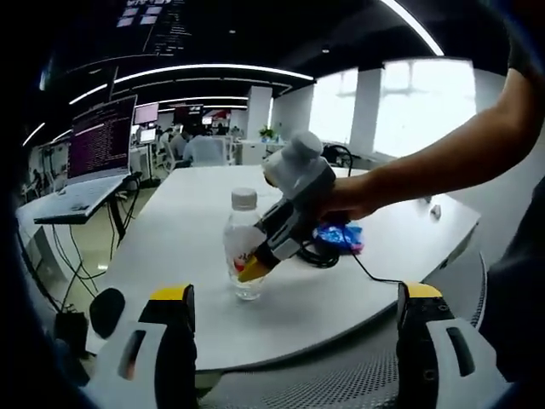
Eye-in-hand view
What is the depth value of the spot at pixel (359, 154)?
Roughly 3.02 m
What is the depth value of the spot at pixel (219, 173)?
Roughly 0.96 m
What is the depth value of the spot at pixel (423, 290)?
Roughly 0.08 m
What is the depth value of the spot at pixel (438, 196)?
Roughly 1.21 m
